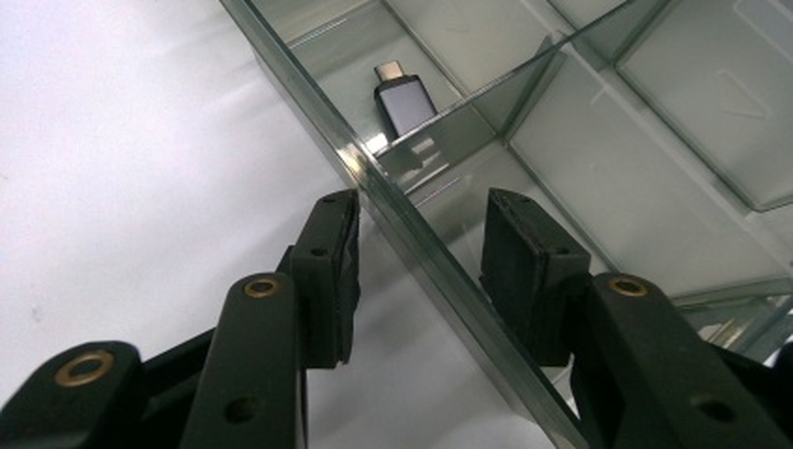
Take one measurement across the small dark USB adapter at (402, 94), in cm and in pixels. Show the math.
True size ≈ 1.5 cm
Edge pixels: (378, 107), (424, 84)
Apparent size = √((424 − 378)² + (107 − 84)²) = 51 px
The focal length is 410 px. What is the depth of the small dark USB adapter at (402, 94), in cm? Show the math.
Depth = focal length × true size ÷ apparent size = 410 × 1.5 ÷ 51 = 12.1 cm
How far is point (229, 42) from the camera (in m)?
0.128
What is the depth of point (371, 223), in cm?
11.3
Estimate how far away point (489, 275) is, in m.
0.087
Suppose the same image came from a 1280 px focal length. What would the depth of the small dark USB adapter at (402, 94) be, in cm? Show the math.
Depth = focal length × true size ÷ apparent size = 1280 × 1.5 ÷ 51 = 37.6 cm
